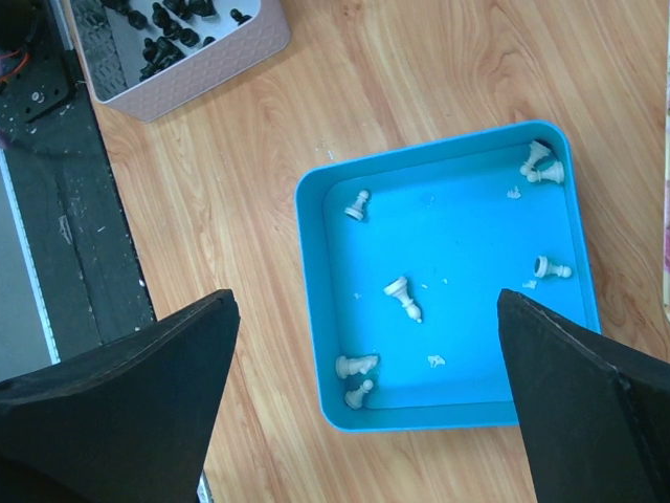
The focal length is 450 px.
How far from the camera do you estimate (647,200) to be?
0.956ft

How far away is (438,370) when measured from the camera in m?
0.335

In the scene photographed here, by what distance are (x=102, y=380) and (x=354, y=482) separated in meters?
0.326

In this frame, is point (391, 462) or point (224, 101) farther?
point (224, 101)

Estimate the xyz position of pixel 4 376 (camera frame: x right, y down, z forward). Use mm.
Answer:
(-339, 129, 486)

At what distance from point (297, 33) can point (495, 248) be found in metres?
0.249

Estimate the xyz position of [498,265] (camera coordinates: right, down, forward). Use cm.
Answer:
(12.1, 1.0, 32.2)

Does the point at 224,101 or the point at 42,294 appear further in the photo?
the point at 42,294

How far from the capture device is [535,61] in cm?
32.1

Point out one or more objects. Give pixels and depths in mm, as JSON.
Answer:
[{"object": "blue tray", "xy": [310, 262], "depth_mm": 329}]

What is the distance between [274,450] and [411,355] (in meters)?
0.146

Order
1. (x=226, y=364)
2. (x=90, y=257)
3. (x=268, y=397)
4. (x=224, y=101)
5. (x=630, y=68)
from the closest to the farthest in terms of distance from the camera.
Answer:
(x=226, y=364)
(x=630, y=68)
(x=268, y=397)
(x=224, y=101)
(x=90, y=257)

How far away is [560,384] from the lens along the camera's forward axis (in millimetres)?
96

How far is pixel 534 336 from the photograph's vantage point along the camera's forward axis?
0.366 feet

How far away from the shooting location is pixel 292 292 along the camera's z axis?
0.382 meters

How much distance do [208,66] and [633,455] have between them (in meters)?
0.398

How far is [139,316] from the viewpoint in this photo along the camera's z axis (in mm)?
433

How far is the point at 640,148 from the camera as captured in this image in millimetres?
294
